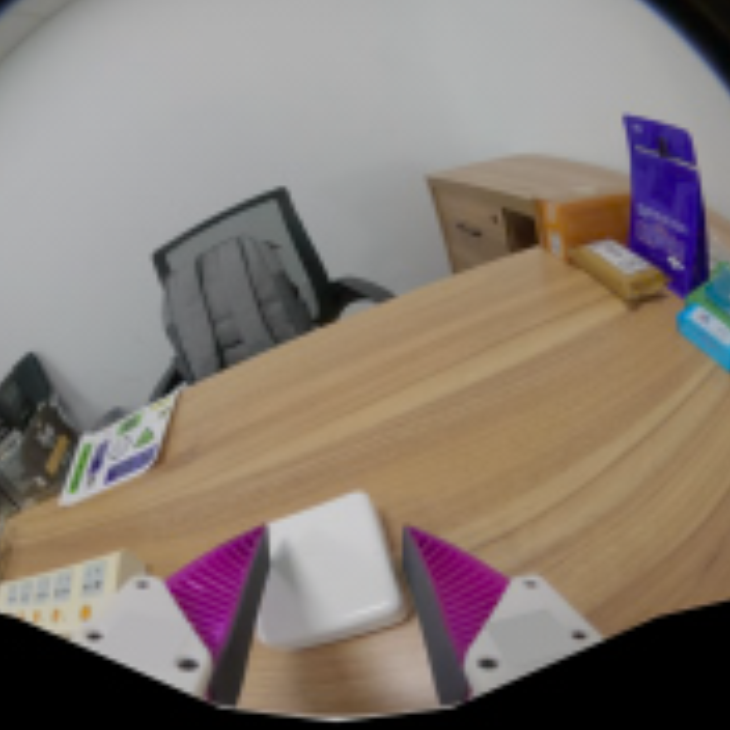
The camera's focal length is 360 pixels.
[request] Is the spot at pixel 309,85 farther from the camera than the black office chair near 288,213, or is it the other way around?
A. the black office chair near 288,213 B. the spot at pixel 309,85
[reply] B
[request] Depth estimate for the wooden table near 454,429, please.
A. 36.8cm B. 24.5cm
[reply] B
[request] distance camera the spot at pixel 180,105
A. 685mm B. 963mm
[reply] B
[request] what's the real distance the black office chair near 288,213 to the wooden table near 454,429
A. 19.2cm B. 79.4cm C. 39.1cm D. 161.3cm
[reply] B
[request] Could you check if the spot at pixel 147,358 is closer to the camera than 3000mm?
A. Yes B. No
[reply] A
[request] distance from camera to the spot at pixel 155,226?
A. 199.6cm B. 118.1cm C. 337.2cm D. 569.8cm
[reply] B
